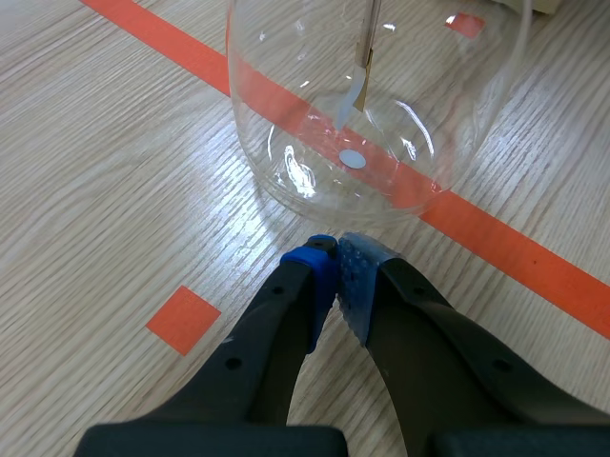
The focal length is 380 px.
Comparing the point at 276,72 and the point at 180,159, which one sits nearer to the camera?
the point at 180,159

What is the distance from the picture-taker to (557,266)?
14.6 centimetres

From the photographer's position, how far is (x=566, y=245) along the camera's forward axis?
0.492ft

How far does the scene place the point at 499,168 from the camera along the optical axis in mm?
166

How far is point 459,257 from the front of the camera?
5.84 inches

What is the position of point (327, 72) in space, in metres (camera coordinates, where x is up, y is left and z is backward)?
(0.085, -0.010, -0.192)

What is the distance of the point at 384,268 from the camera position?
97mm

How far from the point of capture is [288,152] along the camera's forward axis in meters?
0.170

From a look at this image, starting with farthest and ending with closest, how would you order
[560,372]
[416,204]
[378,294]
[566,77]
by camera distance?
1. [566,77]
2. [416,204]
3. [560,372]
4. [378,294]

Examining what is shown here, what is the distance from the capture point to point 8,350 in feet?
0.444

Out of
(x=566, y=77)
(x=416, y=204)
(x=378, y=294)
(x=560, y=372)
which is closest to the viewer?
(x=378, y=294)

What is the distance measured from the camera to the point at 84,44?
207mm

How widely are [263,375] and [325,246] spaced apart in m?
0.058

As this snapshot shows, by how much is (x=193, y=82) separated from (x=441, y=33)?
0.138 metres

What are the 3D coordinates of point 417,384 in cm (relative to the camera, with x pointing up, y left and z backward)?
(-3.3, -2.4, -8.3)

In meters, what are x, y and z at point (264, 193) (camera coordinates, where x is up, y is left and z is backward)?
(0.019, 0.019, -0.163)

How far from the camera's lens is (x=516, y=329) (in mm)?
136

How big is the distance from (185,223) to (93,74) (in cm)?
10.9

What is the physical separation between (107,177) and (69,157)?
2.4 cm

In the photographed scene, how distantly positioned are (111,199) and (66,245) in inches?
1.02

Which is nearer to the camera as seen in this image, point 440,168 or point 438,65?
point 440,168

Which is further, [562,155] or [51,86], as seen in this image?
[51,86]

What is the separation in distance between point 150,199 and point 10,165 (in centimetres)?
7.2
